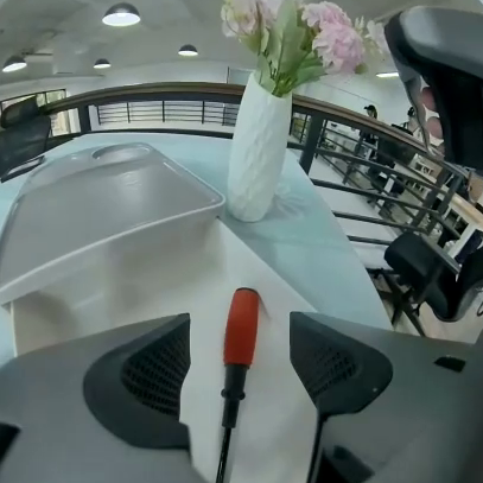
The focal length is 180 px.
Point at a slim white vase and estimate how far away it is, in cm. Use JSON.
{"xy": [262, 127], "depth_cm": 18.6}
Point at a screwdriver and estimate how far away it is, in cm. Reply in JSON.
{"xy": [241, 329], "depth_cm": 12.2}
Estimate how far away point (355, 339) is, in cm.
5.1
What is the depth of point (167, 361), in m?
0.066
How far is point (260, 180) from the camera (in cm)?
23.0
